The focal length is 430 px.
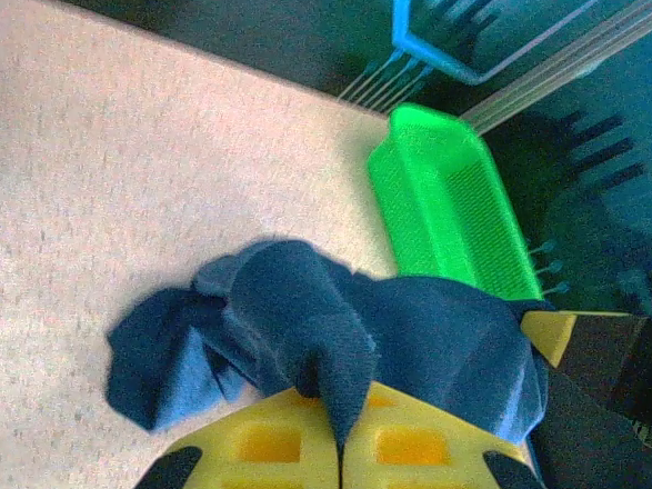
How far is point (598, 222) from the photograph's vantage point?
0.670m

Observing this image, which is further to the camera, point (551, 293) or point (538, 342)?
point (551, 293)

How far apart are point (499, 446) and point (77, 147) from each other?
0.462 metres

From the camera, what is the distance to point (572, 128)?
705 mm

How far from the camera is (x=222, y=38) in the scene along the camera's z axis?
1.799ft

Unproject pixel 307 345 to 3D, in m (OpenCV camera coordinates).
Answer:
(-0.003, 0.017, 0.075)

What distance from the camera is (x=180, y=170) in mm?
482

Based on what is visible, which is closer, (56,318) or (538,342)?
(538,342)

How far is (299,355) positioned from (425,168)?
768 millimetres

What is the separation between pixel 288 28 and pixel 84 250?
368 millimetres

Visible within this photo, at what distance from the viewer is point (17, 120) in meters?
0.394

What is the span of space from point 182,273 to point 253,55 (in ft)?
1.064

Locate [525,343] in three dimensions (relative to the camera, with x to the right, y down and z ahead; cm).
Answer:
(12.3, 6.1, 26.1)

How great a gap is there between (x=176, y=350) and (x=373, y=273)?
1.038 feet

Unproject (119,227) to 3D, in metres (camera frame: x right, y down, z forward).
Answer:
(-0.198, -0.017, 0.418)

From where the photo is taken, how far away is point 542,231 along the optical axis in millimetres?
737

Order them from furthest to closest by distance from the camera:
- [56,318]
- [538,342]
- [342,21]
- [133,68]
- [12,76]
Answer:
[342,21]
[133,68]
[12,76]
[56,318]
[538,342]

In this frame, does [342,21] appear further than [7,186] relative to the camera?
Yes

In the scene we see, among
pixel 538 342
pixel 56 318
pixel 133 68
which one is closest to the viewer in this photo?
pixel 538 342

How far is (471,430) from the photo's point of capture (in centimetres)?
6.7

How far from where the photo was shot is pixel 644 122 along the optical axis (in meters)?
0.626

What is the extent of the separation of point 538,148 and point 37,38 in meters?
0.735

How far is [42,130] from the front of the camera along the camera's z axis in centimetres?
40.5
